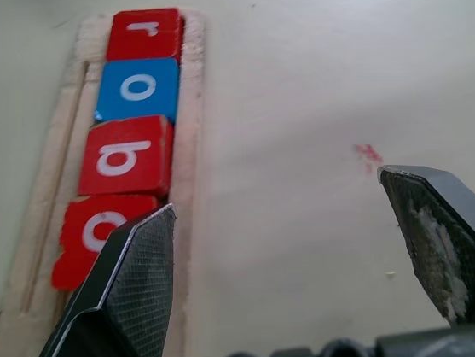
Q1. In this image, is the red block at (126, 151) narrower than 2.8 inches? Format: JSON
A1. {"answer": true}

